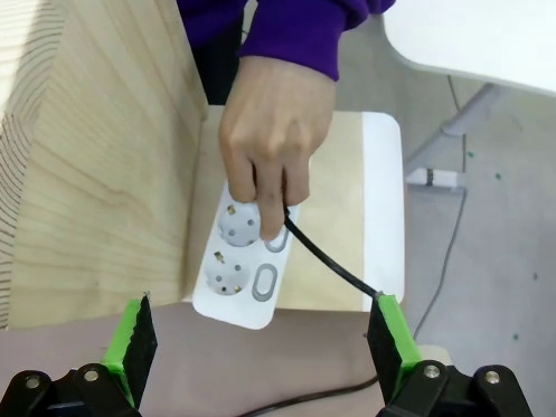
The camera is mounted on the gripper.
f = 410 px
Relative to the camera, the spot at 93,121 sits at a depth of sixteen centimetres.
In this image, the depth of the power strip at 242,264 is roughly thirty-two centimetres.
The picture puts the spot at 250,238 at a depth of thirty-two centimetres.
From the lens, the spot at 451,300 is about one hundred twenty-eight centimetres away.
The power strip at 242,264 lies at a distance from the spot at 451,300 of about one hundred eighteen centimetres.
